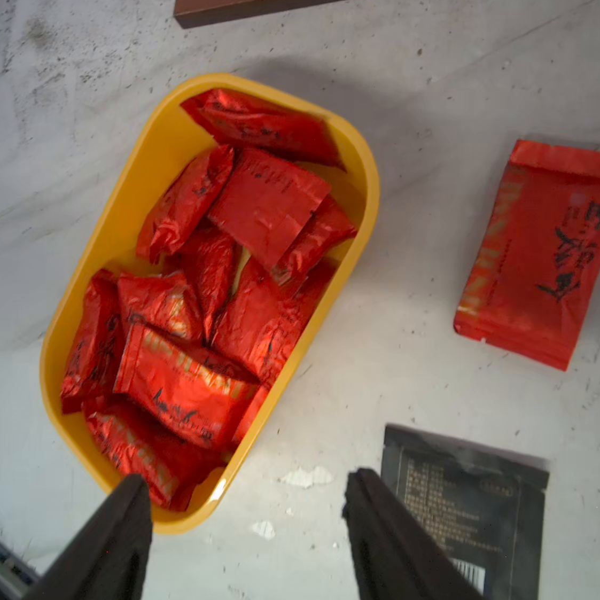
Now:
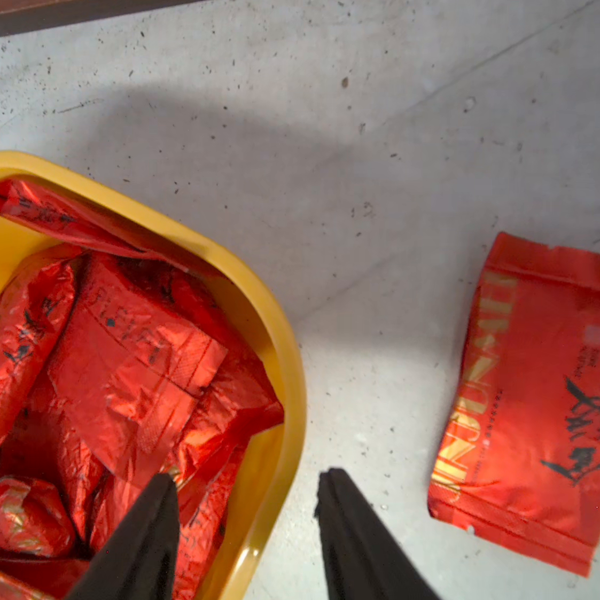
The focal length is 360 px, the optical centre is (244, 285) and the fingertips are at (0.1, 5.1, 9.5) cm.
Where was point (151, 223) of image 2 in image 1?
[300, 106]
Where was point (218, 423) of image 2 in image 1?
[317, 240]
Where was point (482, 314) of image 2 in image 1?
[502, 191]
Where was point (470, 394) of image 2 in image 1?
[489, 244]
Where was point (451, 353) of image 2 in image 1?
[479, 227]
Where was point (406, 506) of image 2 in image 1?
[438, 332]
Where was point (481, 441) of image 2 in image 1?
[494, 276]
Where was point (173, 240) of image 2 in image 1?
[310, 115]
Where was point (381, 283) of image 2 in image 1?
[433, 181]
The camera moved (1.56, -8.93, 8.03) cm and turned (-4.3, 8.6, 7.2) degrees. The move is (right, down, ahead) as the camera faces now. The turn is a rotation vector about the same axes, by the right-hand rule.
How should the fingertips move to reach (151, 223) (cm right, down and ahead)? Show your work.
In image 1: (300, 106)
Lens distortion: small, but non-square pixels can throw off triangulation
Depth ≈ 10.8 cm
Right of the camera ≈ -2.8 cm
Down from the camera ≈ -1.7 cm
Offset = (right, down, depth) - fingertips = (-2.8, -1.7, 10.8) - (0.1, 5.1, 9.5) = (-2.9, -6.8, 1.3) cm
Between the fingers? no
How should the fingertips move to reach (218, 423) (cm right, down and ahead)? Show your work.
In image 1: (317, 240)
Lens distortion: small
Without the rotation = (317, 240) rotated by (4.3, -8.6, -7.2) degrees = (255, 208)
Disparity in y = 208 - 423 = -215 px
Pixels from centre = 208 - 285 = -77 px
Depth = (focal length · move down - pixels from centre · move ahead) / disparity = (360 · (-8.93) - (-77) · 8.03) / (-215) = (-3214.8 - (-618.31)) / (-215) = -2596.49 / (-215) = 12.1 cm
Right of the camera ≈ -0.9 cm
Down from the camera ≈ 4.3 cm
Offset = (right, down, depth) - fingertips = (-0.9, 4.3, 12.1) - (0.1, 5.1, 9.5) = (-1.0, -0.8, 2.6) cm
Between the fingers? no
